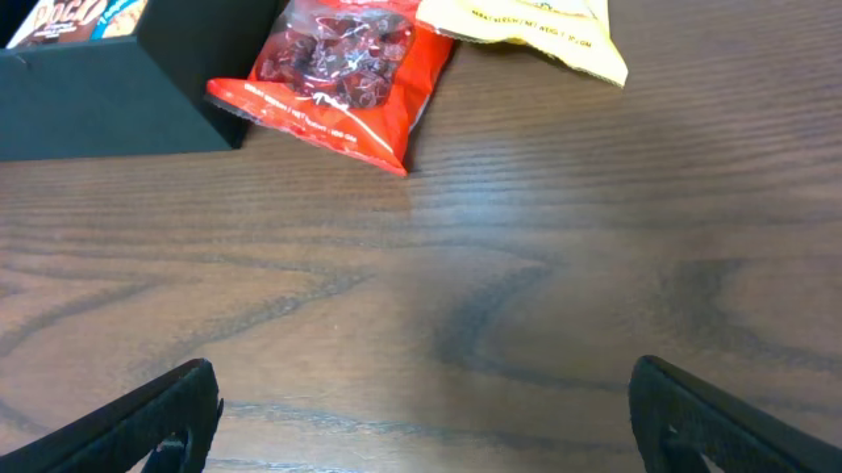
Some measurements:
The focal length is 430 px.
State the distance between the gripper fingertips and the yellow bag near x=557, y=25. Reply in plain English.
Answer: I estimate 192mm.
